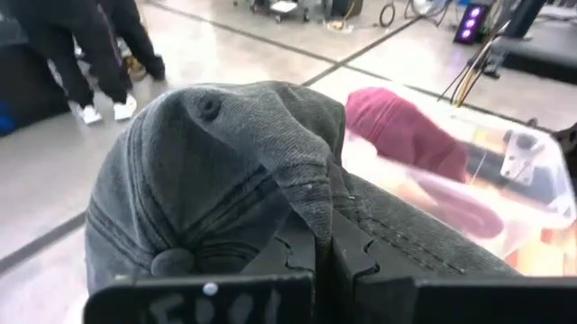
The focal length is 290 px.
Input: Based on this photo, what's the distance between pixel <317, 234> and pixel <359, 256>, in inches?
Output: Roughly 0.6 in in a straight line.
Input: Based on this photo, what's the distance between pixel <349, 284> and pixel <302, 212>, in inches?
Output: Roughly 0.9 in in a straight line.
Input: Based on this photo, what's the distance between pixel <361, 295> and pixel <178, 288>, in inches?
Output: Roughly 1.6 in in a straight line.
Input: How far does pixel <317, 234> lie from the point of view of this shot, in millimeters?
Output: Around 81 mm.
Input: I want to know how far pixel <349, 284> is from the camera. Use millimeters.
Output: Depth: 66 mm.
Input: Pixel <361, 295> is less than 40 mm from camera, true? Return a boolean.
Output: false
